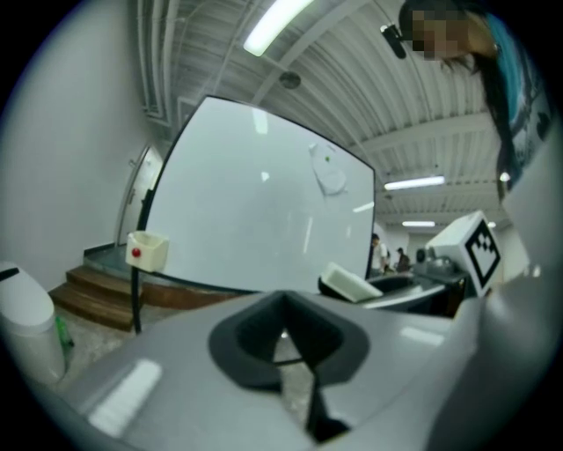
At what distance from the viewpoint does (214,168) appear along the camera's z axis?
0.497 meters

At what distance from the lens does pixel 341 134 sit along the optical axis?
188.8 centimetres

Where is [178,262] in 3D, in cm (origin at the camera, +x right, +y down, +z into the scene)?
(-41.1, 14.9, 43.1)

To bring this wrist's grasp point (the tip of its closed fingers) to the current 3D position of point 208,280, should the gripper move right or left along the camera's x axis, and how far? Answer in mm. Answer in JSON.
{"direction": "left", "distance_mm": 304}

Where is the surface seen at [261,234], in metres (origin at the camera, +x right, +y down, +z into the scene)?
(-0.089, 0.041, 0.550)

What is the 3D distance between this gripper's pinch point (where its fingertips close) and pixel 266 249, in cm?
45.3

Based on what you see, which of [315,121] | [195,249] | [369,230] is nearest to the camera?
[195,249]

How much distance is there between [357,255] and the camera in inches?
28.97

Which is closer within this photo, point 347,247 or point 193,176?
point 193,176

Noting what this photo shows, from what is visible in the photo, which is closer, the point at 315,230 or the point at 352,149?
the point at 315,230

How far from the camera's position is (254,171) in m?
0.555

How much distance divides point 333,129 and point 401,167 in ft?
5.299

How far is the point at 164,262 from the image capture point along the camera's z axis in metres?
0.403

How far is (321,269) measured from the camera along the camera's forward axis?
640 mm

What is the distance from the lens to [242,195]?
53.2cm

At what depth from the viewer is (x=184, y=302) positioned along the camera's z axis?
1.243m

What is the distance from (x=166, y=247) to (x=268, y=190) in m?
0.478

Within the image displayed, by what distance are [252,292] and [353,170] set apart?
2.965ft

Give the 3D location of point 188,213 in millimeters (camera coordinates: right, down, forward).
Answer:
(-370, -45, 457)

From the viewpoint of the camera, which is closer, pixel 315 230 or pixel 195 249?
pixel 195 249

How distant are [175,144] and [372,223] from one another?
1193 mm

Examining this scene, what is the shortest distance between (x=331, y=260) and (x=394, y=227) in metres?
5.035

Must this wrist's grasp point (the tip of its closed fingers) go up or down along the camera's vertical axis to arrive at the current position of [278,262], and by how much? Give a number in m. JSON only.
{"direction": "down", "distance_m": 0.109}

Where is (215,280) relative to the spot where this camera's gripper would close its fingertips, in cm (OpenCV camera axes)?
(-28.0, 17.0, 36.6)

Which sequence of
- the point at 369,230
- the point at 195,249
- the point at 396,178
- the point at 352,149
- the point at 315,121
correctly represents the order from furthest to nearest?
the point at 396,178
the point at 352,149
the point at 315,121
the point at 369,230
the point at 195,249

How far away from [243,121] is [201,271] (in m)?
0.719

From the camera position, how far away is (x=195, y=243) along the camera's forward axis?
18.11 inches
